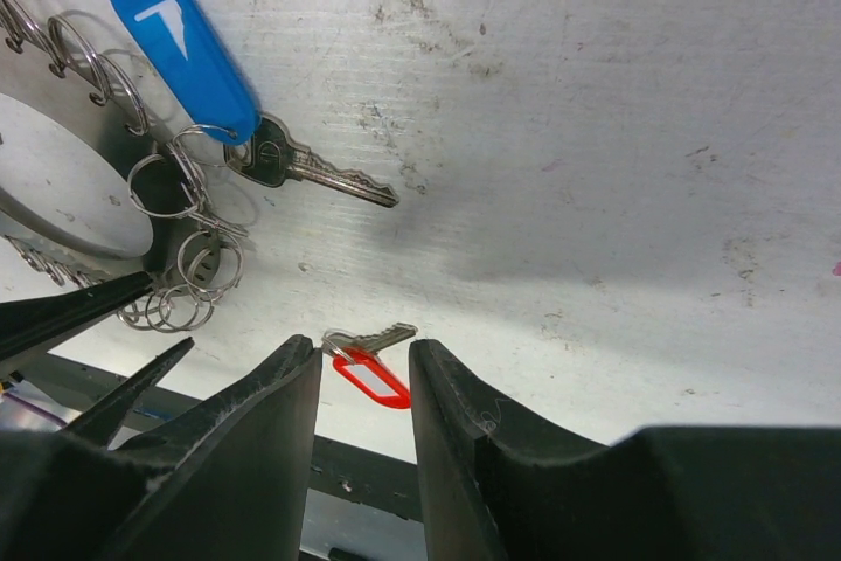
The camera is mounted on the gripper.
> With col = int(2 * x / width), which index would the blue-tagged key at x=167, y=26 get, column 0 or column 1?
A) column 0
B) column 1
A
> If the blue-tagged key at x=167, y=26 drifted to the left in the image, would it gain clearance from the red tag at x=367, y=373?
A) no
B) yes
B
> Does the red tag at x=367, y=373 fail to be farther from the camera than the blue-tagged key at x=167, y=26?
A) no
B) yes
A
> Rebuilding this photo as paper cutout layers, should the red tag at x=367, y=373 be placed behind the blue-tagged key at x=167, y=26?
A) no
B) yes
B
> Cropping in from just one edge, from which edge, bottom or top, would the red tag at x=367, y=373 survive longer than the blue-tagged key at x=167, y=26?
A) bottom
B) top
B
